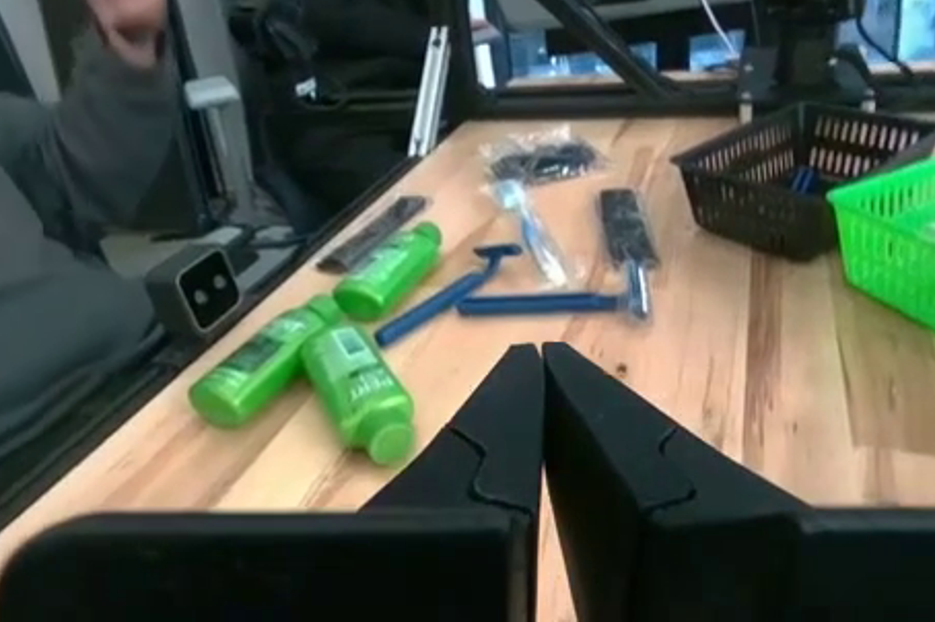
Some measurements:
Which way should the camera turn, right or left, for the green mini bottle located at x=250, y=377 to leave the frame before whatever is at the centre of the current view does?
right
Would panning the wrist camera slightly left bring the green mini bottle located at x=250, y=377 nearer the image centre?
yes
